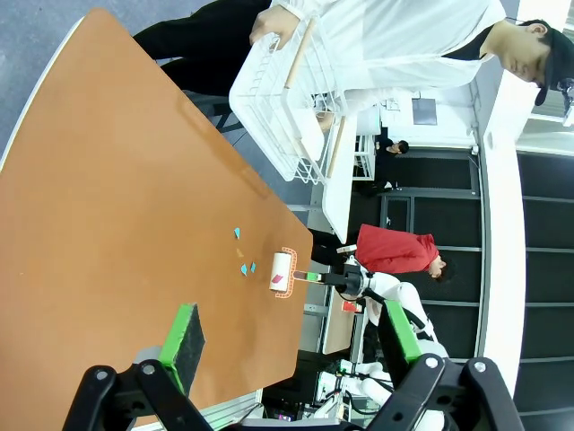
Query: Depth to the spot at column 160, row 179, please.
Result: around 50.5 centimetres
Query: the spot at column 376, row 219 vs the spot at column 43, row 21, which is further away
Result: the spot at column 376, row 219
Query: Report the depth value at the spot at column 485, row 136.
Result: around 304.4 centimetres
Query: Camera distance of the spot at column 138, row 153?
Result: around 45.5 centimetres
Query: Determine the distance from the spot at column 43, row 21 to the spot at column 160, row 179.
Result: around 101.2 centimetres
